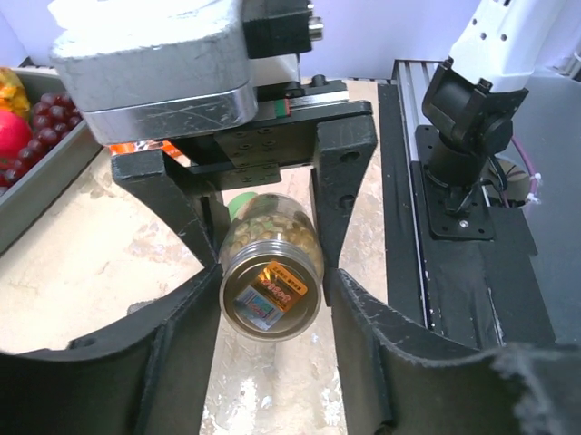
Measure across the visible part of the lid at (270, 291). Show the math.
Real size ≈ 4.1 cm
Opposite edges: (270, 240), (270, 341)
Apparent size = 341 − 240 = 101 px
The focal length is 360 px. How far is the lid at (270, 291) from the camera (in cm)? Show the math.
Depth = focal length × real size / apparent size = 360 × 4.1 / 101 = 14.6 cm
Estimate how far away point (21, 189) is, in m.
0.387
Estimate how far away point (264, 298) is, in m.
0.137
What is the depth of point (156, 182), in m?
0.134
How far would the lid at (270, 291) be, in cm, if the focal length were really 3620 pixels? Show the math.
Depth = focal length × real size / apparent size = 3620 × 4.1 / 101 = 147.0 cm
